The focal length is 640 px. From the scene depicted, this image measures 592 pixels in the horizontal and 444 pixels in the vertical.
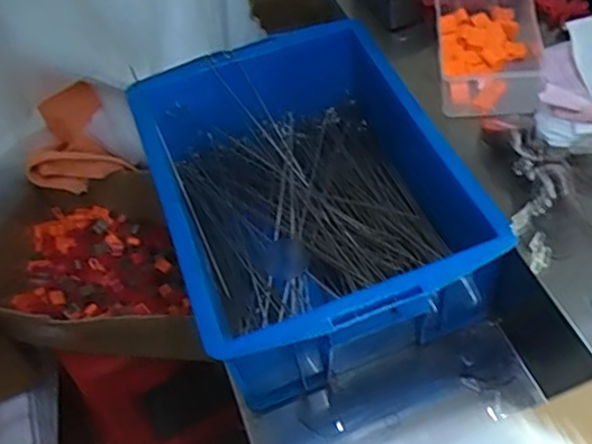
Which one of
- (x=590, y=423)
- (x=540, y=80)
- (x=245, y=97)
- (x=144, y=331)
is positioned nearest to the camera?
(x=590, y=423)

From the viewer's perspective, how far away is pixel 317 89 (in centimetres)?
88.1

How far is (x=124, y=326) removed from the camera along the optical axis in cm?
99.5

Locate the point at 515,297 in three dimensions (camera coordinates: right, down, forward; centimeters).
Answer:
(24.0, 8.3, 67.5)

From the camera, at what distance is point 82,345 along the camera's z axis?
1037 mm

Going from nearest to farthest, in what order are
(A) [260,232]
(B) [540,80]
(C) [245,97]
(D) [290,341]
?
(D) [290,341]
(B) [540,80]
(A) [260,232]
(C) [245,97]

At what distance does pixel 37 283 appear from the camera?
44.55 inches

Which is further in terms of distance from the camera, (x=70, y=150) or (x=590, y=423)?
(x=70, y=150)

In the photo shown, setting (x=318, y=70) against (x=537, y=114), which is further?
(x=318, y=70)

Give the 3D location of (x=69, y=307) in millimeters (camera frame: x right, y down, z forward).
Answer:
(-371, 143, 1085)

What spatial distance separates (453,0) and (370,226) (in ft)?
1.060

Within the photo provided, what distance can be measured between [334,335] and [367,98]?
451mm

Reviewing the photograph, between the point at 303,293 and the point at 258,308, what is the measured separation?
0.171 ft

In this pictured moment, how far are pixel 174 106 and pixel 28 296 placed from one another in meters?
0.500

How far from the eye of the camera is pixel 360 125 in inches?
34.77

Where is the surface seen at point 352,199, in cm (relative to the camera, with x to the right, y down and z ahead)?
(6.7, -2.6, 75.5)

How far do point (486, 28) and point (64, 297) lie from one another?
799mm

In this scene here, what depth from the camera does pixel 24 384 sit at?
3.553 ft

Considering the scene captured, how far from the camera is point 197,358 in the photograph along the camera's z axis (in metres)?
1.043

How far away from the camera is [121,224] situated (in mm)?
1162

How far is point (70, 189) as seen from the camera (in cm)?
111.6

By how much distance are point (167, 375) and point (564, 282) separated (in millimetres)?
710

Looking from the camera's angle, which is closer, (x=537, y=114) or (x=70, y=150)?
(x=537, y=114)
